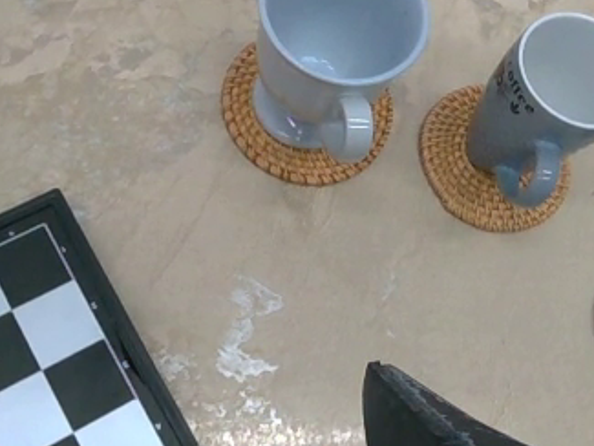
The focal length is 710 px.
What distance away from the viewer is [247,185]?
42.8 centimetres

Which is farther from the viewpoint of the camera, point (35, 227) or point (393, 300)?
point (393, 300)

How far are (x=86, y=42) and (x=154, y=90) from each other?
5.3 centimetres

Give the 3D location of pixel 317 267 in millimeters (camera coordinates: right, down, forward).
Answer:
(11, 27, 419)

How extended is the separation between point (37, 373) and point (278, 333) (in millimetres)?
133

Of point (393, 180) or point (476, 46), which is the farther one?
point (476, 46)

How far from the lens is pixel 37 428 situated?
335mm

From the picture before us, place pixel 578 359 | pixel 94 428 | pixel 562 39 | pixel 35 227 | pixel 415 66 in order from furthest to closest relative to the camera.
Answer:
pixel 415 66, pixel 578 359, pixel 562 39, pixel 35 227, pixel 94 428

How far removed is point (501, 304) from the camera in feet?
1.43

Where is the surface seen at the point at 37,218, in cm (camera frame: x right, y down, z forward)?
(-14.0, -0.3, 37.2)

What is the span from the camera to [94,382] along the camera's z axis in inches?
13.72

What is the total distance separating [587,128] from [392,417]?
0.937 ft

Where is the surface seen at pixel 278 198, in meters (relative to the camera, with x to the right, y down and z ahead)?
(-0.012, -0.014, 0.430)

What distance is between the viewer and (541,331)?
1.430 feet

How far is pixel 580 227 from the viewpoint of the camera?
0.47 metres

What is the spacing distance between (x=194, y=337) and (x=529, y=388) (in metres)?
0.20

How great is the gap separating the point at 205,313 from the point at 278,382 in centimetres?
5.6

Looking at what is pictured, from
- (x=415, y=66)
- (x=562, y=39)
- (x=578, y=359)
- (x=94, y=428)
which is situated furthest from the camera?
(x=415, y=66)

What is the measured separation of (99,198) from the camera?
405 millimetres

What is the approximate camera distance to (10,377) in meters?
0.34

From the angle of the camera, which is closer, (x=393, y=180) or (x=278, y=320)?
(x=278, y=320)

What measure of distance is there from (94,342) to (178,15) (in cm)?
22.3

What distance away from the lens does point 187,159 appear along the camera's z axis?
0.43 meters
